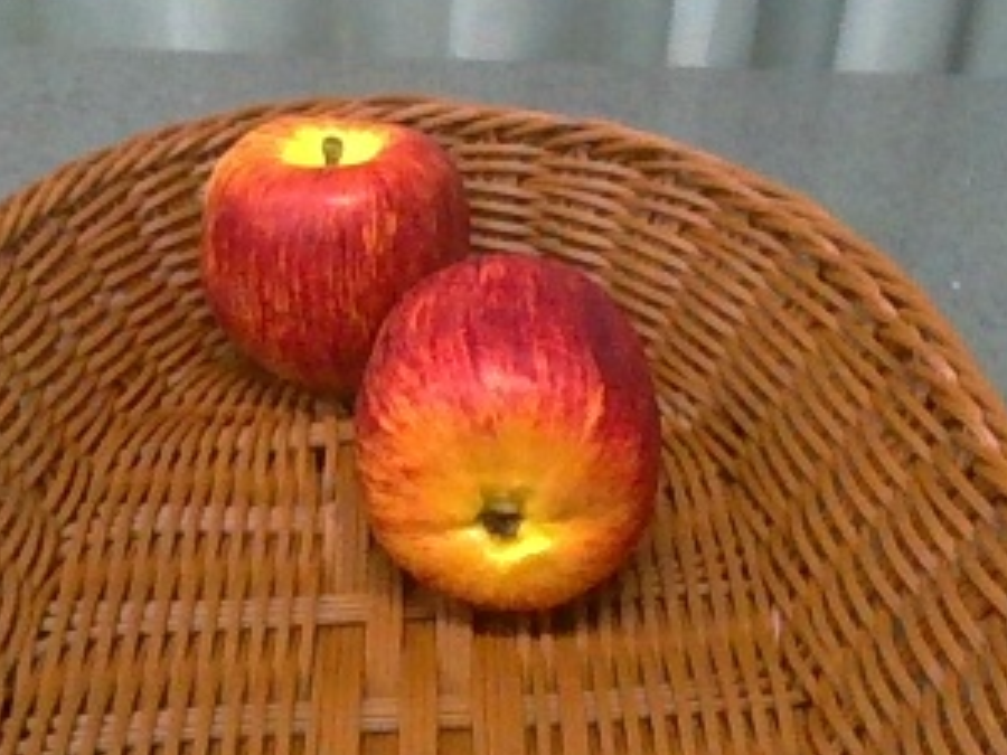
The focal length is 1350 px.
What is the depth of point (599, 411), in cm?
26.2
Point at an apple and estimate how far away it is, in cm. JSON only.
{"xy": [508, 414], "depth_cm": 26.1}
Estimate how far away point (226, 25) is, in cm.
62.3
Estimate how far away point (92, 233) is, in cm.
35.2
